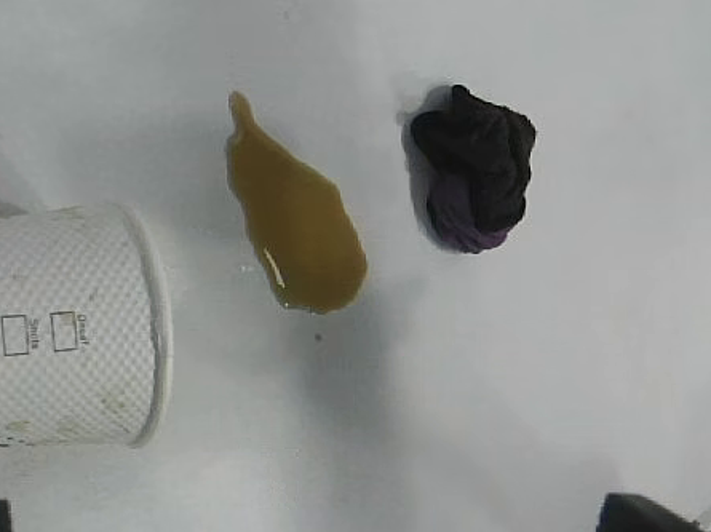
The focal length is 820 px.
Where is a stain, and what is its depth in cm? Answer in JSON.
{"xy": [304, 237], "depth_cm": 38.9}
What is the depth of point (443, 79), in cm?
43.3
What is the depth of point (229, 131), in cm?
37.2
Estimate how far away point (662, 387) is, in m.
0.600
